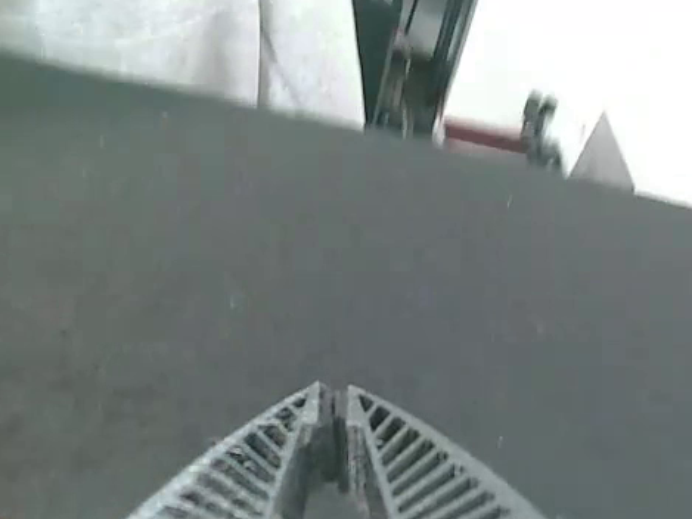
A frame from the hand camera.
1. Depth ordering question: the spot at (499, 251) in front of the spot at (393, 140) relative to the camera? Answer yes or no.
Yes
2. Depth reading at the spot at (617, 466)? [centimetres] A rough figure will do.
~28 centimeters
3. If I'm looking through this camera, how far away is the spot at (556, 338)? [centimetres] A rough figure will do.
~33 centimeters
